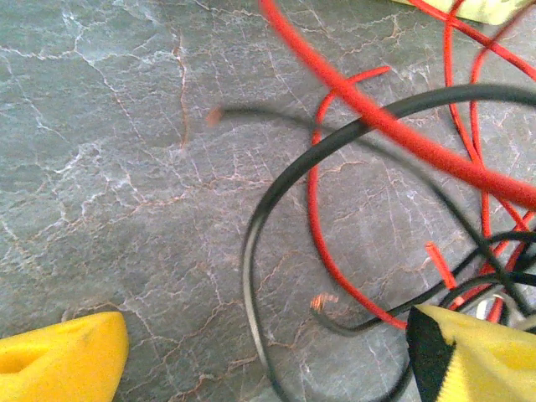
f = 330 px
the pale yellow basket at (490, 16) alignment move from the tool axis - 13.5 cm to the right, 8.7 cm up
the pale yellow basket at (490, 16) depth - 20.0 cm
